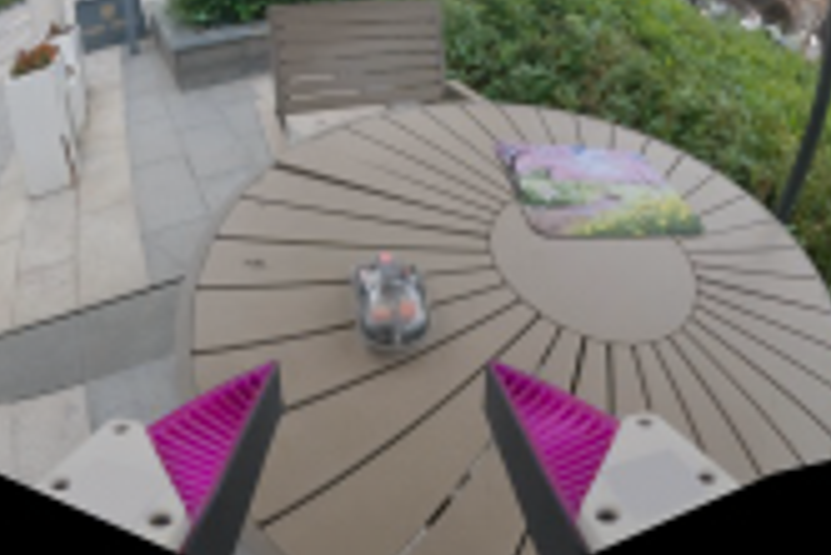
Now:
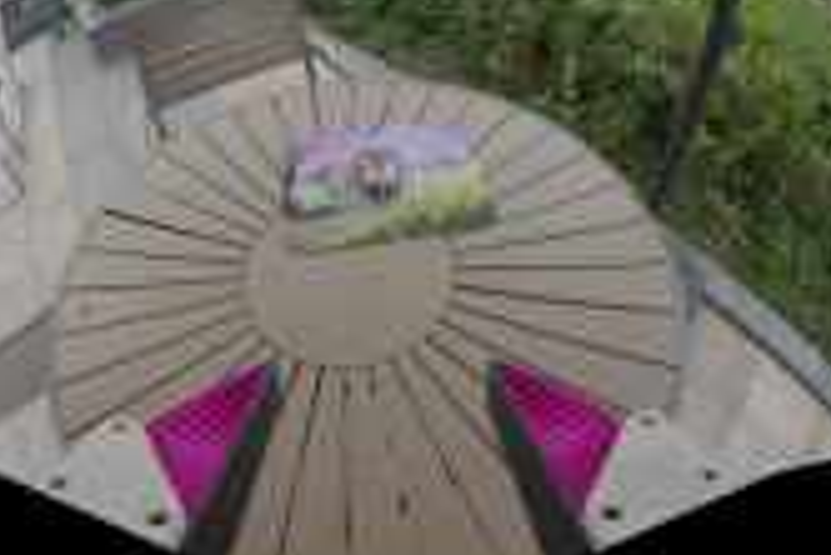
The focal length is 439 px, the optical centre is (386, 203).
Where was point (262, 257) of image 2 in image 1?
[508, 234]
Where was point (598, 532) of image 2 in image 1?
on the gripper
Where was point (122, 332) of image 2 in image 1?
[325, 292]
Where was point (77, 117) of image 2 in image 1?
[147, 129]
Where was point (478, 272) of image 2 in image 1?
[708, 270]
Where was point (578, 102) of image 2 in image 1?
hidden
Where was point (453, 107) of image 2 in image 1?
[634, 143]
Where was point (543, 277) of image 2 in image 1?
[752, 279]
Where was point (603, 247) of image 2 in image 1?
[780, 263]
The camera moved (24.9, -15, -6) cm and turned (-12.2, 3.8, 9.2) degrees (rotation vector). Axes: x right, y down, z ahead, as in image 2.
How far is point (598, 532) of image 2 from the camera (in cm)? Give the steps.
Match in image 1: it moves with the camera, so can't triangulate
Estimated depth ≈ 5.8 cm
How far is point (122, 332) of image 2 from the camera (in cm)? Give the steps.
Match in image 1: (325, 292)
Lens distortion: too large to triangulate
Estimated depth ≈ 44.7 cm
